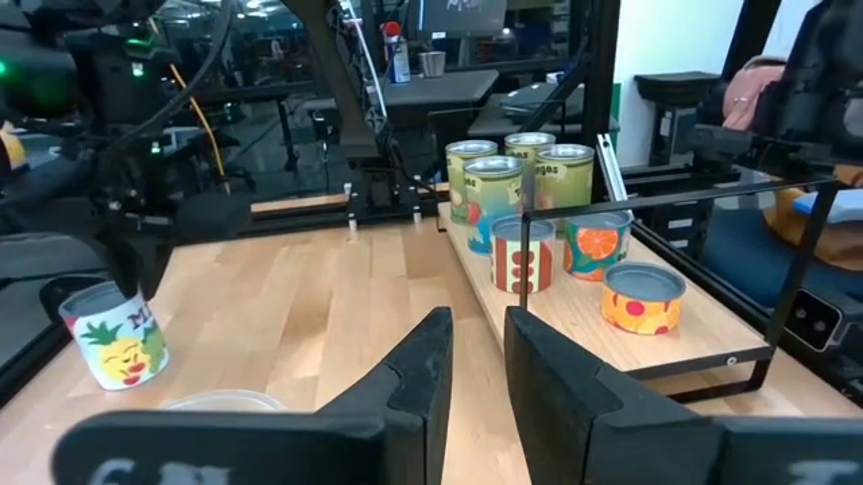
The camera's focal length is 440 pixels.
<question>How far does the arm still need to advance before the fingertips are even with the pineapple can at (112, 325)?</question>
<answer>23.7 cm or so.</answer>
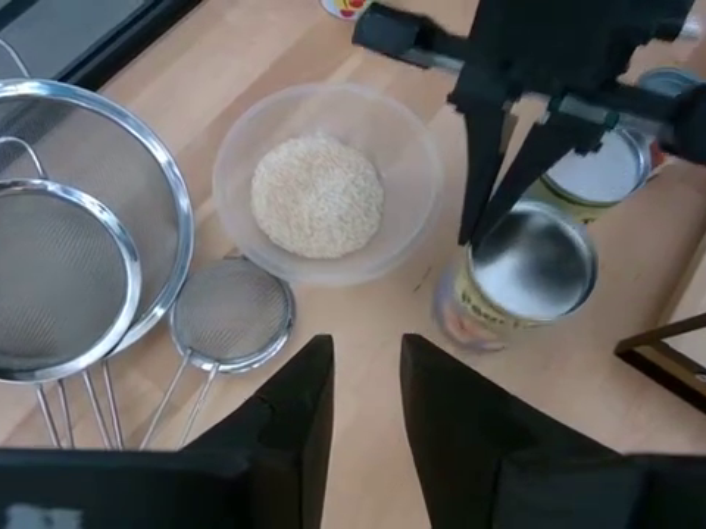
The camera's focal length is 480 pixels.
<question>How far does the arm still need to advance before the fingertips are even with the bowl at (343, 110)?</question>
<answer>28.6 cm or so.</answer>
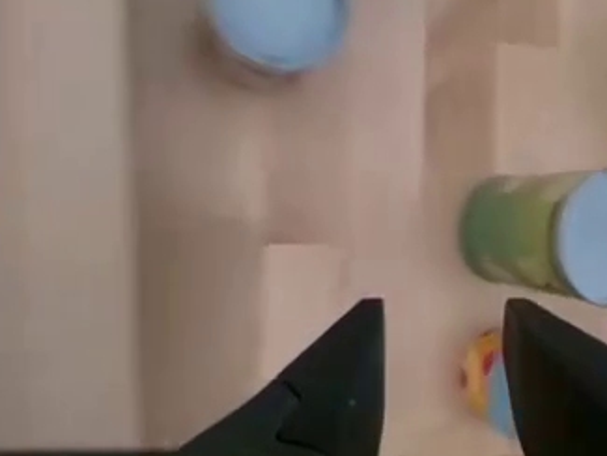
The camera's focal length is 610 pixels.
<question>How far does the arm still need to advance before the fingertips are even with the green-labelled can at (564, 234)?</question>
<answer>16.3 cm or so.</answer>
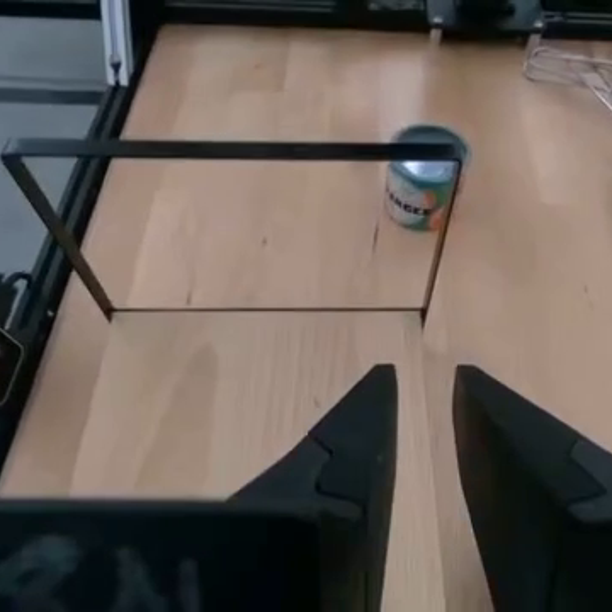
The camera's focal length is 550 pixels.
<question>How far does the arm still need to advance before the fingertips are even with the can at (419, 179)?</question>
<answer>31.9 cm or so.</answer>
